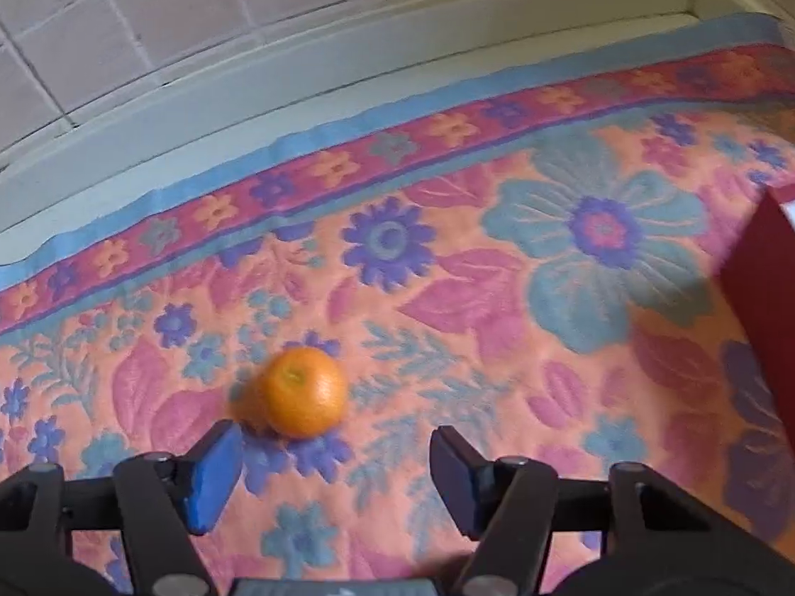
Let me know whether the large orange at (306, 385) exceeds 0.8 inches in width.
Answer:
Yep
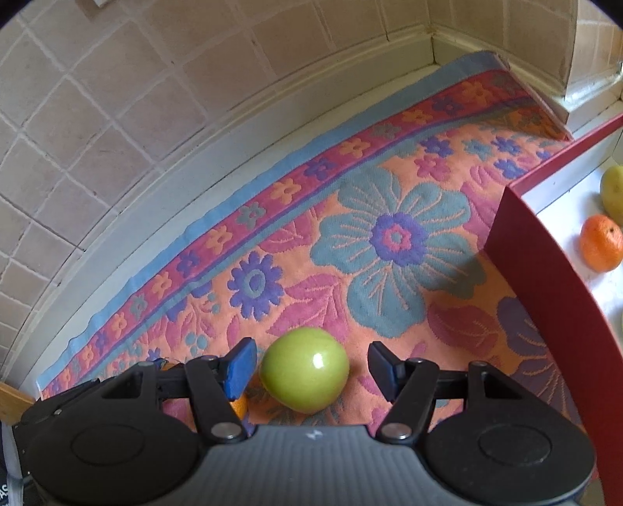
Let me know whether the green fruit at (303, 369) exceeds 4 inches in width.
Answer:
Nope
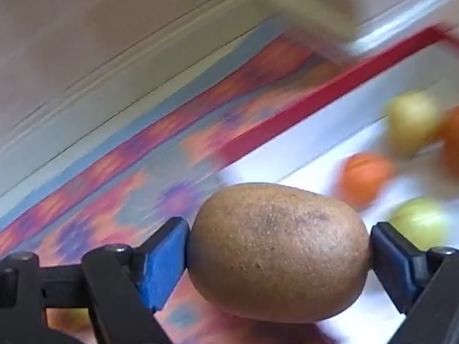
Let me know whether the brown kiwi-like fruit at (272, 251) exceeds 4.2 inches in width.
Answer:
Nope
